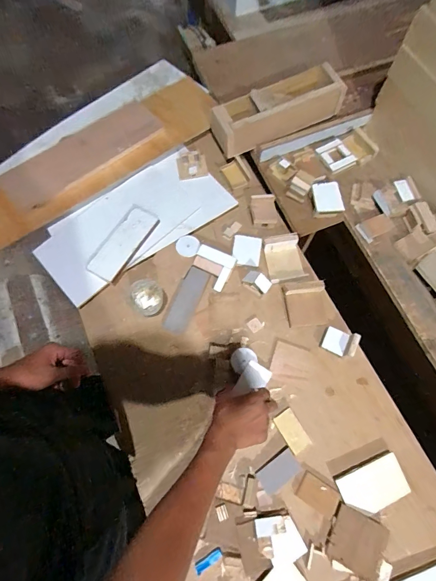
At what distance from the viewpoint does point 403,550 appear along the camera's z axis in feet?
1.907

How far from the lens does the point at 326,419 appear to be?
662mm

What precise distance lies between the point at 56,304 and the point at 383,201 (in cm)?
135.0

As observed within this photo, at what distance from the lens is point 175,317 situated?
73.7 cm

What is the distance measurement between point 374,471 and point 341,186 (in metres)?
0.628

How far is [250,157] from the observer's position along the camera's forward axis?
2.821ft

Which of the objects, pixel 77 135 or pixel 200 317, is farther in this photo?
pixel 77 135

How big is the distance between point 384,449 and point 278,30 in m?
1.170

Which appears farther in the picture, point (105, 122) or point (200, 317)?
point (105, 122)

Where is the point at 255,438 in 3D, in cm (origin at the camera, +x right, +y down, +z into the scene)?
(6.3, 24.8, 55.7)

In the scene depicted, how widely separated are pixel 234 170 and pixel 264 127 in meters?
0.123

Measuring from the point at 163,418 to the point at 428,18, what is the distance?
942mm

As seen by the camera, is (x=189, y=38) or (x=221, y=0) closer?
(x=221, y=0)

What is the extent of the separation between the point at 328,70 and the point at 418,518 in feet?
3.205

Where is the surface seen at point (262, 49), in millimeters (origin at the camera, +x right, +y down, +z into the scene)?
(136, -745, 1028)

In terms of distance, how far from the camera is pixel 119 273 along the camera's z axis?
75.9cm

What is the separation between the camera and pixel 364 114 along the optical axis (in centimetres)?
87.0

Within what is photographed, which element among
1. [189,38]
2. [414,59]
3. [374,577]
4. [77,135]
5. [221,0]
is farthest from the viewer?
[189,38]

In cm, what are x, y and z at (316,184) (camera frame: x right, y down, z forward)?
(23.4, -25.3, 79.5)

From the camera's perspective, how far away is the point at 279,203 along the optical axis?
2.690 feet

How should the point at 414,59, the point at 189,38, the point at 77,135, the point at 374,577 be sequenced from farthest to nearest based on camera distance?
the point at 189,38
the point at 77,135
the point at 414,59
the point at 374,577

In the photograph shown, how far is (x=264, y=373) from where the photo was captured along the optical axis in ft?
2.219

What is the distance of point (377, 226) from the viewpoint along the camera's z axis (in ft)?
2.573
